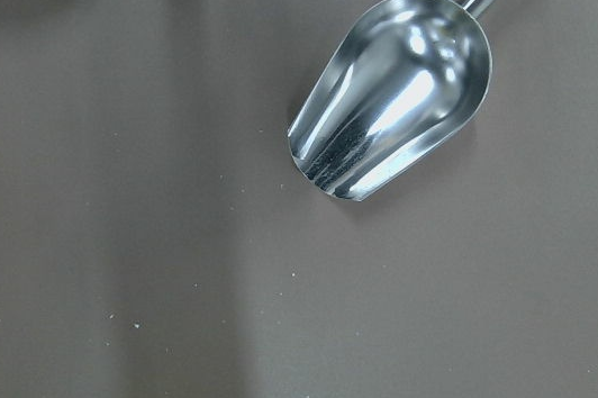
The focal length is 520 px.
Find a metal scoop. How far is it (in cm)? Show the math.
Location: (392, 95)
Opposite edges: (375, 5), (489, 81)
Span in the image = √((489 − 375)² + (81 − 5)²) = 137 px
Physical span ≈ 8.8 cm
Distance from the camera = focal length × physical span / span in the image = 520 × 8.8 / 137 = 33.4 cm
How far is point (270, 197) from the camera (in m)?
0.37
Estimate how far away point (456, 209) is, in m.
0.37
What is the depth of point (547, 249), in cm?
36.7
